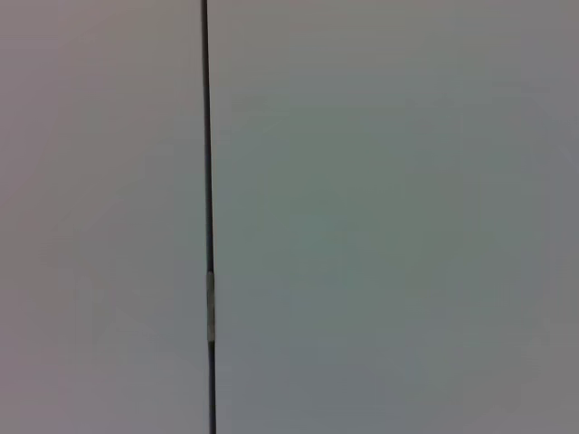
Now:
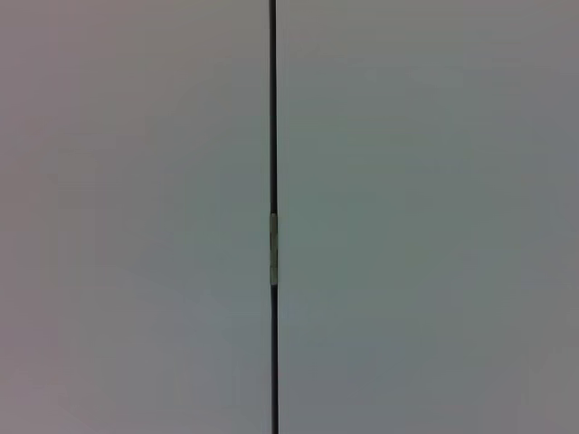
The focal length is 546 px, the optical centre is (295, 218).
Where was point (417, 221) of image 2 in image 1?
[345, 275]
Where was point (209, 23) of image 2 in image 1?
[146, 96]
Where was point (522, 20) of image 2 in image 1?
[429, 95]
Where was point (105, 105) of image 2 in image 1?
[45, 171]
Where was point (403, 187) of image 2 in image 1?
[331, 244]
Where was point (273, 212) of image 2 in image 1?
[210, 270]
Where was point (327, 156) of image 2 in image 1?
[260, 217]
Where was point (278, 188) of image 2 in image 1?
[213, 247]
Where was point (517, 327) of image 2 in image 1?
[441, 375]
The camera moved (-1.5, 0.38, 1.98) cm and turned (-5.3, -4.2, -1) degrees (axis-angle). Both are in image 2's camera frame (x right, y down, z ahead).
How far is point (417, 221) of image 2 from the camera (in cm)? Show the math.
In image 1: (345, 275)
Lens distortion: small
Corrected for the turn = (345, 275) rotated by (5.3, 4.2, 1) degrees = (385, 226)
Shift in x = 385 - 417 = -32 px
Pixels from centre = 385 - 295 = 90 px
Depth = (focal length * move right - pixels from centre * move ahead) / shift = (546 * (-1.5) - 90 * 1.98) / (-32) = (-819 - 178.2) / (-32) = -997.2 / (-32) = 31.2 cm
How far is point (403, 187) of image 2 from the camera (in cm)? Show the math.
In image 1: (331, 244)
Lens distortion: small
Corrected for the turn = (331, 244) rotated by (5.3, 4.2, 1) degrees = (371, 194)
Shift in x = 371 - 403 = -32 px
Pixels from centre = 371 - 295 = 76 px
Depth = (focal length * move right - pixels from centre * move ahead) / shift = (546 * (-1.5) - 76 * 1.98) / (-32) = (-819 - 150.48) / (-32) = -969.48 / (-32) = 30.3 cm
